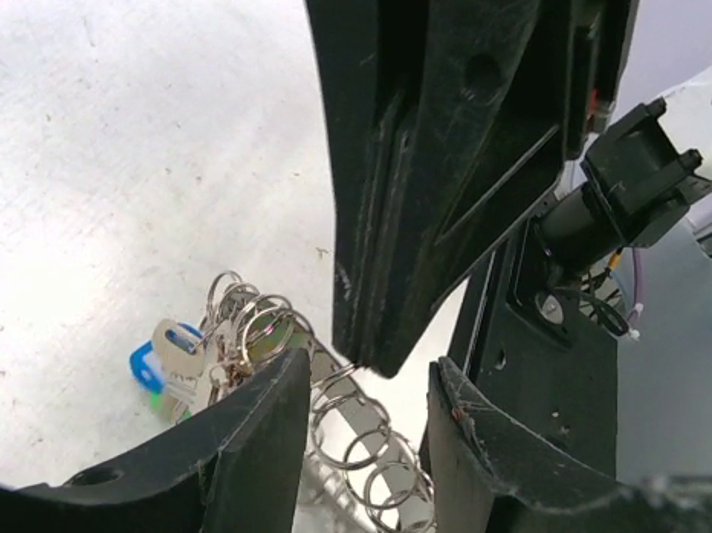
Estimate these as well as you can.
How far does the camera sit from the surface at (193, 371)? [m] Somewhere near 0.256 metres.
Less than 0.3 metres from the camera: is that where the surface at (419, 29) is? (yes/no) Yes
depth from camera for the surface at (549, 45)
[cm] Its depth is about 12.9 centimetres.
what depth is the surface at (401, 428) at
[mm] I'd estimate 343 millimetres.
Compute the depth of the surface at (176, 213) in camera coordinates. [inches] It's roughly 13.4 inches from the lens.
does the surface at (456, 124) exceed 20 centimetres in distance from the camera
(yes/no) No
